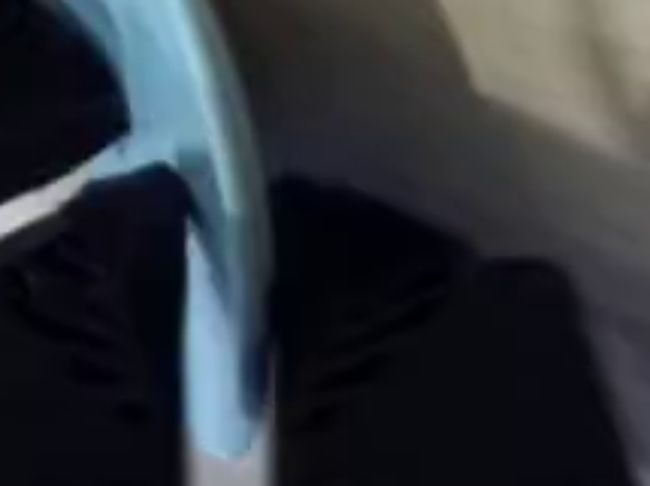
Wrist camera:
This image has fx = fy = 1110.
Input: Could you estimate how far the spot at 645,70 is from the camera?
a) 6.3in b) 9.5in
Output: a
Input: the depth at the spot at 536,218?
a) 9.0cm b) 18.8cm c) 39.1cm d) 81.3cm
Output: b
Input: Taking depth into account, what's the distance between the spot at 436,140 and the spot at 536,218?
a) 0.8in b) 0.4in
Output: a
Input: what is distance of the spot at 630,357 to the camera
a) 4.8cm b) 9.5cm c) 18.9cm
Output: c
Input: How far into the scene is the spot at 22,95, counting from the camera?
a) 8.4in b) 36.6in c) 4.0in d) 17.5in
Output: a
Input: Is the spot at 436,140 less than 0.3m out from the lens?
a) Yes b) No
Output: a
